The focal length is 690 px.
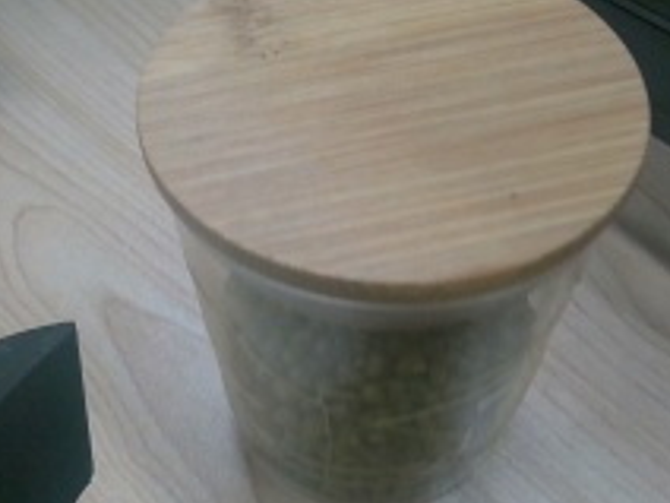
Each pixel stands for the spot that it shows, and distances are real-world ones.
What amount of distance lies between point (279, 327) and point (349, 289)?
0.043ft

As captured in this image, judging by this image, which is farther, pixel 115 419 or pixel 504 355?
pixel 115 419

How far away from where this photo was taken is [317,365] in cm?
7.4

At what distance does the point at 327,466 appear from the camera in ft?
0.324

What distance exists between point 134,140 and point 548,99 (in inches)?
4.92

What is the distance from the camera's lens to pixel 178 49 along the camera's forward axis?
79 mm

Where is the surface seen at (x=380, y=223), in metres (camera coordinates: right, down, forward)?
(0.004, -0.002, 0.062)

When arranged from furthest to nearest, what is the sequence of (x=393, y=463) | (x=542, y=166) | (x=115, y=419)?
(x=115, y=419) > (x=393, y=463) > (x=542, y=166)

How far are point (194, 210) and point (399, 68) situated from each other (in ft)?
0.092

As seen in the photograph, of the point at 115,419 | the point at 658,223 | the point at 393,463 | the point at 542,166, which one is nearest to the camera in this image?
the point at 542,166

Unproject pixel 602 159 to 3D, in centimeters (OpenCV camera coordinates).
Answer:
(2.6, -0.9, 6.6)

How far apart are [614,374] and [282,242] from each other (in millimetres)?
92

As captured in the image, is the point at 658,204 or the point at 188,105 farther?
the point at 658,204

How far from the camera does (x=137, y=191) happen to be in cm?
16.2

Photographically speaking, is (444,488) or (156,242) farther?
(156,242)

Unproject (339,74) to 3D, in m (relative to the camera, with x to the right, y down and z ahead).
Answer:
(0.001, -0.019, 0.075)

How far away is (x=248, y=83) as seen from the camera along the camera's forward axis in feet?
0.245

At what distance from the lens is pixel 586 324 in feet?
0.443

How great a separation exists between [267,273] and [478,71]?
0.033 metres

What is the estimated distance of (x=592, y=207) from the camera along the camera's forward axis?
0.063m

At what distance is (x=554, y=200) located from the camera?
6.3 centimetres

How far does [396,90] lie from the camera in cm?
7.3
